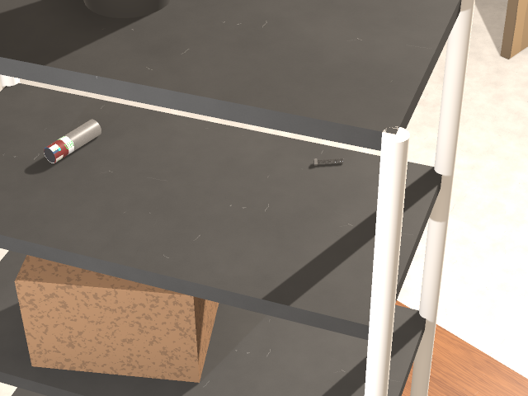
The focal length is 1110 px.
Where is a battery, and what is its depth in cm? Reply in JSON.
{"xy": [72, 141], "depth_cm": 87.7}
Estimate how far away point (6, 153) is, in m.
0.885
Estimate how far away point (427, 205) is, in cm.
82.8
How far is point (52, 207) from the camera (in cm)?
83.1
